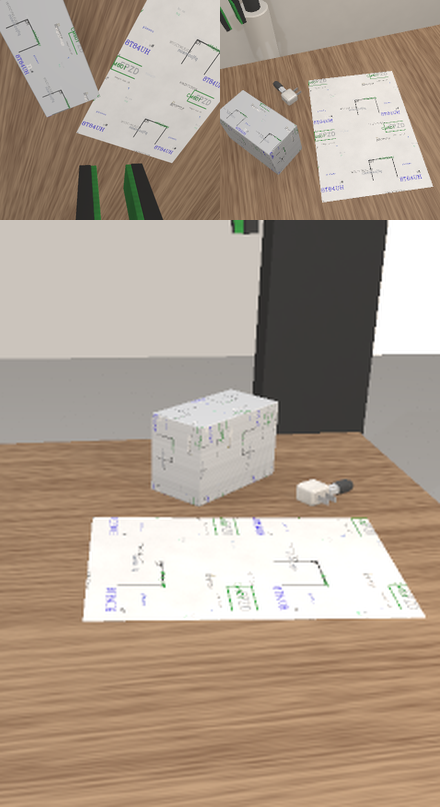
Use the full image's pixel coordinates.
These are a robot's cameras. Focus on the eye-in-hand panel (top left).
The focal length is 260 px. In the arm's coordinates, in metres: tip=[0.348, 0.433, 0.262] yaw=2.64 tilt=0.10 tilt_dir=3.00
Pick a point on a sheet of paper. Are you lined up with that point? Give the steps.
Sheet of paper: pixel (175, 73)
Going straight down, the gripper lands at: (74, 49)
Error right in the picture ≈ 0.168 m
Error up in the picture ≈ -0.076 m
Picture right, in the arm's axes = (cos(yaw), sin(yaw)) = (cos(2.64), sin(2.64)) = (-0.877, 0.481)
Picture up, in the arm's axes = (-sin(yaw), cos(yaw)) = (-0.481, -0.877)
Move = error right × picture right + error up × picture up = 0.168 × (-0.877, 0.481) + (-0.076) × (-0.481, -0.877) = (-0.111, 0.147) m
Target = tip + move = (0.348, 0.433) + (-0.111, 0.147) = (0.237, 0.580) m
Length of the move = √((-0.111)² + 0.147²) = 0.184 m
Lined up (within 0.02 m)? 0.184 ≥ 0.02, so no
